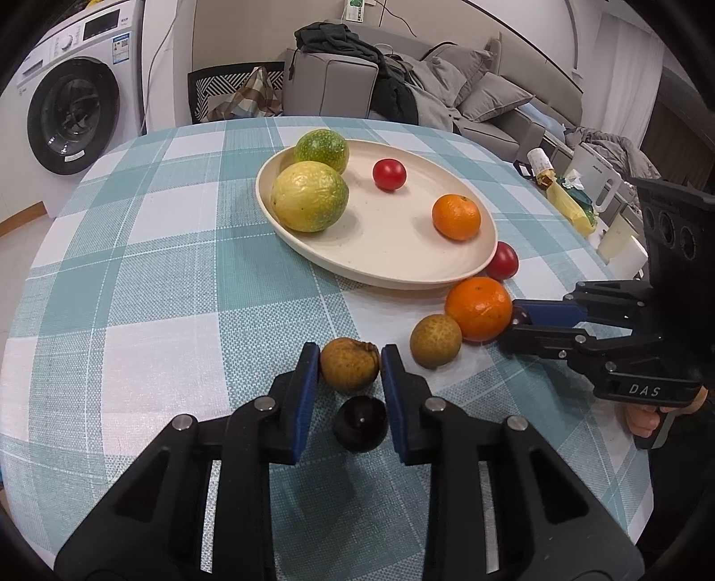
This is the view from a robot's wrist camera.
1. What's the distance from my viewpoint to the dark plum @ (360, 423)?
9.5 cm
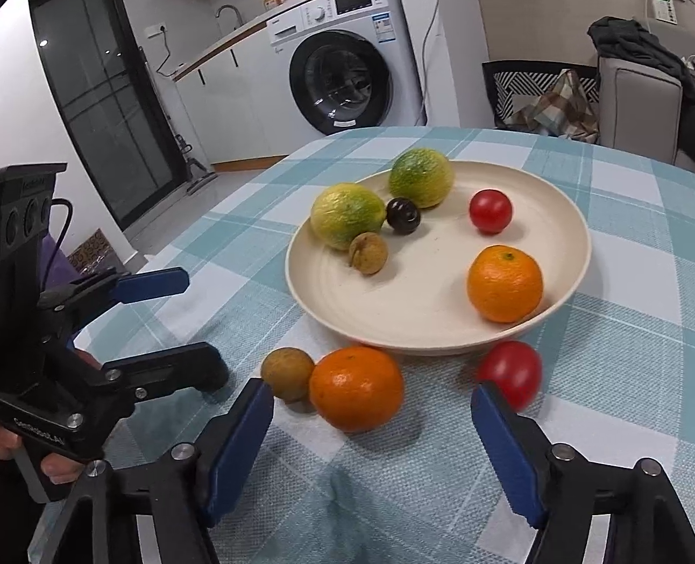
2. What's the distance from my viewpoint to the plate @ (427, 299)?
17.5 cm
